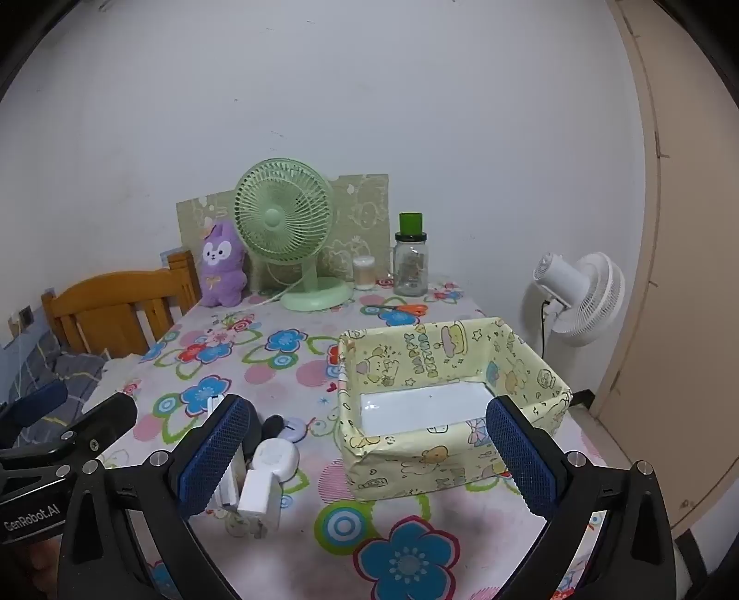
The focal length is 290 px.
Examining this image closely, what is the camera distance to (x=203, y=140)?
1.845ft

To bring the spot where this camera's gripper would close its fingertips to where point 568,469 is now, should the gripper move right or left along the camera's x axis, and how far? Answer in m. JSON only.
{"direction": "right", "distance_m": 0.054}

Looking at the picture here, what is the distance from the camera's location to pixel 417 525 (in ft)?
0.64

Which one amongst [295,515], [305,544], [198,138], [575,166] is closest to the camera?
[305,544]

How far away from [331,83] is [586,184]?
33.33 inches

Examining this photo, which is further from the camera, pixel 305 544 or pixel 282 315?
pixel 282 315

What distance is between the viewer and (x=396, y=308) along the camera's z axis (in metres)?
0.59

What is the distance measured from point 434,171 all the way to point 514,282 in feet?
1.38

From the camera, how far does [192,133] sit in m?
0.55

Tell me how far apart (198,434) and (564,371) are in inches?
52.62

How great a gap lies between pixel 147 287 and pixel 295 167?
24.46 inches

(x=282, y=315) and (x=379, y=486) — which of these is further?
(x=282, y=315)

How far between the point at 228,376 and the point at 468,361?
34.9cm

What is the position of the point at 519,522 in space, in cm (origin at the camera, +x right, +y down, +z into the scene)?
(13.5, 18.4, 17.6)

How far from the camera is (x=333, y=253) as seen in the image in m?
0.73

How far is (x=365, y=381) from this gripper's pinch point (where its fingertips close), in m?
0.20

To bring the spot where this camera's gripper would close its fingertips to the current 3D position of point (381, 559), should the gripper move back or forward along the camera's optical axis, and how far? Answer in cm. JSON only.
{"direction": "forward", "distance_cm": 3.7}

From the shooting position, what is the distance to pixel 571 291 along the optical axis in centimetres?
61.5

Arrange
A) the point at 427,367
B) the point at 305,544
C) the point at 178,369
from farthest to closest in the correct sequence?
the point at 178,369 > the point at 427,367 > the point at 305,544

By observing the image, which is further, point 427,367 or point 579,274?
point 579,274

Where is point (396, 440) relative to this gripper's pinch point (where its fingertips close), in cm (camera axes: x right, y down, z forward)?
(1.8, 4.5, 4.5)

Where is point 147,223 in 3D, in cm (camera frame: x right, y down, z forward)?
(-66.2, -27.8, 63.4)

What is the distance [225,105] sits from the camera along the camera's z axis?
0.53 meters

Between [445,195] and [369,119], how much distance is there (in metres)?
0.28

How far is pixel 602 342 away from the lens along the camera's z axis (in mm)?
938

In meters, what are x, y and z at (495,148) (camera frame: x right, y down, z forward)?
(0.353, -0.461, 0.627)

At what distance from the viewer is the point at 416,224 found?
0.58 metres
